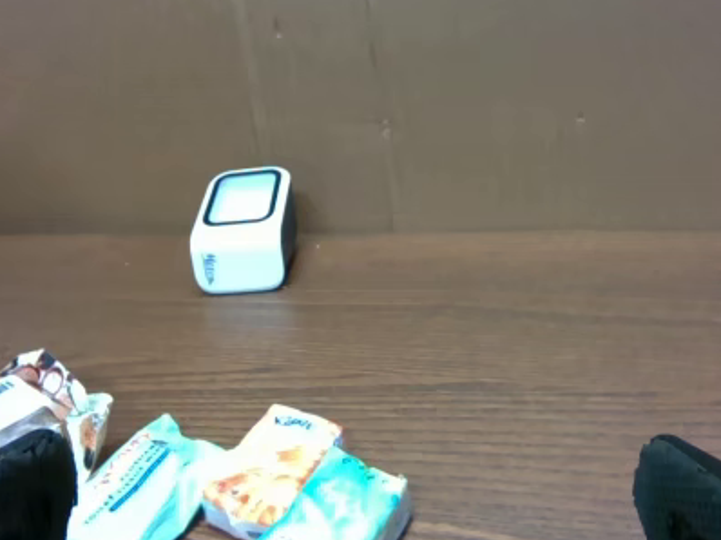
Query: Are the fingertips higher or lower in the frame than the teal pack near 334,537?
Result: higher
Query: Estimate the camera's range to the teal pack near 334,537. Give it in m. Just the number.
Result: 0.271
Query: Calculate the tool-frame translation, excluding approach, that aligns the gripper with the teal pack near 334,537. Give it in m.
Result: left: 0.012 / down: 0.164
